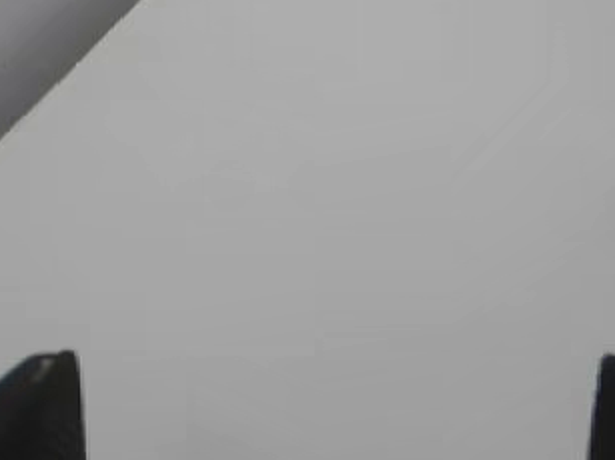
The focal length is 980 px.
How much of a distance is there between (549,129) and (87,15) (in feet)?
0.655

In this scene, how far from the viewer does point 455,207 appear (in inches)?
11.96

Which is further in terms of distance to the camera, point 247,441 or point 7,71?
point 7,71

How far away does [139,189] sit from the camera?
12.88 inches

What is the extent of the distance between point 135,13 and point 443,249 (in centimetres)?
16.7

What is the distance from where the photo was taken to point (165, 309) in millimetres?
297

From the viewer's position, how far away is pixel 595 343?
0.269 meters

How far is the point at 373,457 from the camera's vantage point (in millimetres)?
260

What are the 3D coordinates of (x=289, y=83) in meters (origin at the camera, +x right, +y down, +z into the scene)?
(-0.006, -0.052, 0.346)

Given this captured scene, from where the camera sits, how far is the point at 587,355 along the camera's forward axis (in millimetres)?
267

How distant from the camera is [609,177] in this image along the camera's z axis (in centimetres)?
29.9

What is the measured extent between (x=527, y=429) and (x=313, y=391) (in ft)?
0.189

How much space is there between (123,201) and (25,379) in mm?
219

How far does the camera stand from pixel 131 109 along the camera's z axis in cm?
35.2

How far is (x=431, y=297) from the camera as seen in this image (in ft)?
0.939

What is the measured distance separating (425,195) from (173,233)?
0.081 metres

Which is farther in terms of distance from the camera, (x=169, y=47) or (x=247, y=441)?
(x=169, y=47)

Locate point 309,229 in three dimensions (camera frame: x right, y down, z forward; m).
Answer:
(0.001, 0.000, 0.307)

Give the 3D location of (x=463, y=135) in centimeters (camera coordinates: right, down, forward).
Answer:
(5.1, -3.1, 32.0)

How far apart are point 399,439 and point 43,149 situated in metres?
0.167
